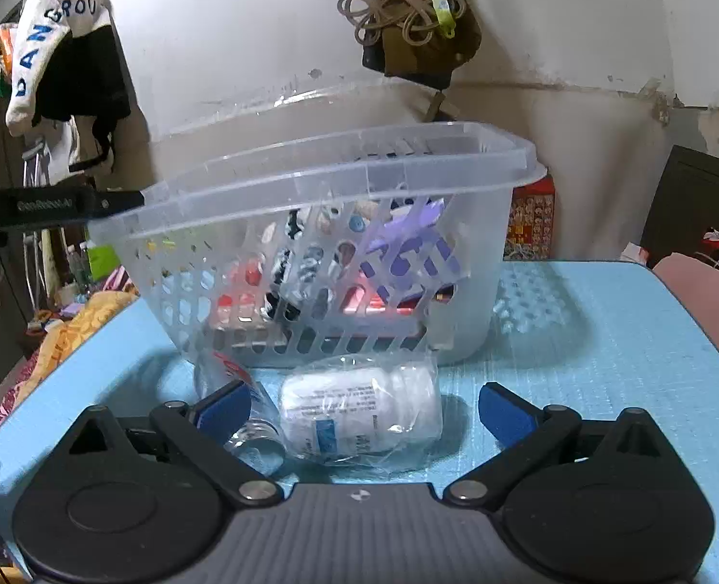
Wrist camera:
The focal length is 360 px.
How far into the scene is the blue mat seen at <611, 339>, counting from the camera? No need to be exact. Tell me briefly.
About 206 mm.
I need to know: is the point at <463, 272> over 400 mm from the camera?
no
